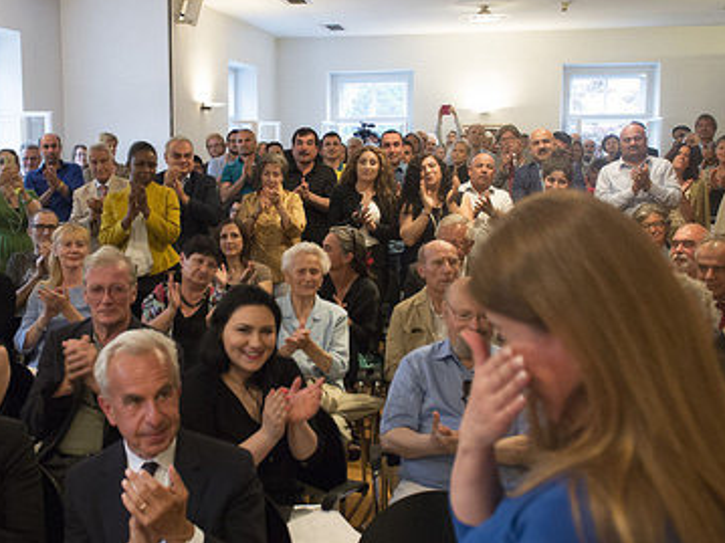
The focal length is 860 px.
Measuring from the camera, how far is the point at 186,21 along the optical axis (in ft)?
31.6

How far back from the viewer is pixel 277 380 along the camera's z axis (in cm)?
289

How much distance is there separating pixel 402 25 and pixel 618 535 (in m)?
14.2

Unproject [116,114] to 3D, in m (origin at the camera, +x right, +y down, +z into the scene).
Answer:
(-2.88, -1.85, 9.75)

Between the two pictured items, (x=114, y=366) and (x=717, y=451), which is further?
(x=114, y=366)

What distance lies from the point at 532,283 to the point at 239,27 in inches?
513

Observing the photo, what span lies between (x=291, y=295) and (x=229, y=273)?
1.97 feet

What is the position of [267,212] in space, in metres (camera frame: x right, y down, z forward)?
(-0.60, -0.37, 5.36)

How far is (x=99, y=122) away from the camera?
9.76 metres

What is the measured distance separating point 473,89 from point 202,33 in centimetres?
611

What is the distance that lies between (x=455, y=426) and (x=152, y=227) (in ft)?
9.94

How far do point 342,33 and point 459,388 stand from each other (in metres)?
13.2

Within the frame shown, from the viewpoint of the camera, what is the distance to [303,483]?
2.88m

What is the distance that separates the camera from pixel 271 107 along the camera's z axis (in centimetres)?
1582

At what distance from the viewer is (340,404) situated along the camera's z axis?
3.61 meters

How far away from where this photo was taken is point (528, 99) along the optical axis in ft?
51.3

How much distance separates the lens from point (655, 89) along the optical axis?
15631mm

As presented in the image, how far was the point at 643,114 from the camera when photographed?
15.8 meters

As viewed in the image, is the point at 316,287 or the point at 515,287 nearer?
the point at 515,287

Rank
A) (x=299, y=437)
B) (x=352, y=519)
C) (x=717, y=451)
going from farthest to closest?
(x=352, y=519) → (x=299, y=437) → (x=717, y=451)

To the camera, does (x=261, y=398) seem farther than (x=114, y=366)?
Yes

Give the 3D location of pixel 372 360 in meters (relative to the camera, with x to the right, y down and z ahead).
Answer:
(0.05, 0.48, 4.64)

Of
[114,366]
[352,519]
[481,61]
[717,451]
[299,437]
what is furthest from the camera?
[481,61]
